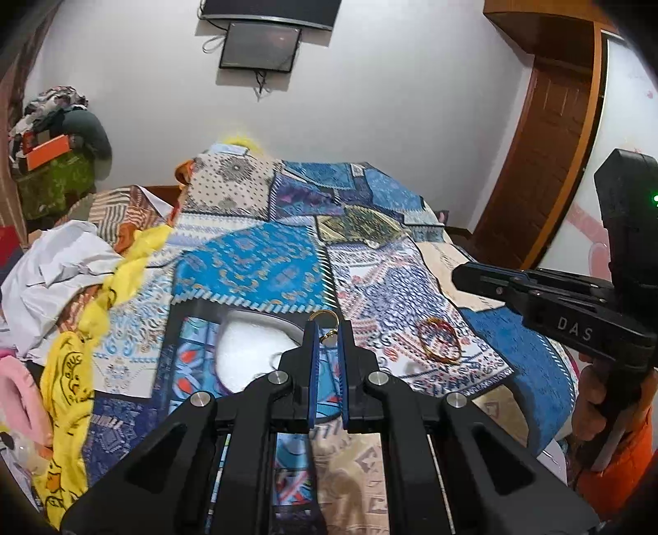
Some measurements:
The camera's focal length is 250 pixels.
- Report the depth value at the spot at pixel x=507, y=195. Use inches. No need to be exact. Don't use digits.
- sixty-seven inches
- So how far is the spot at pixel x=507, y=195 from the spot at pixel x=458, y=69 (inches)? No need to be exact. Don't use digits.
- forty-four inches
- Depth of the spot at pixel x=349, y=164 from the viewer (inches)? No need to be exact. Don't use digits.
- thirty-six inches
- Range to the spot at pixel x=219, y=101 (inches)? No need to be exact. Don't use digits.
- forty-three inches
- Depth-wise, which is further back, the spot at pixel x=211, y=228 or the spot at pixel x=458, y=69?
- the spot at pixel x=458, y=69
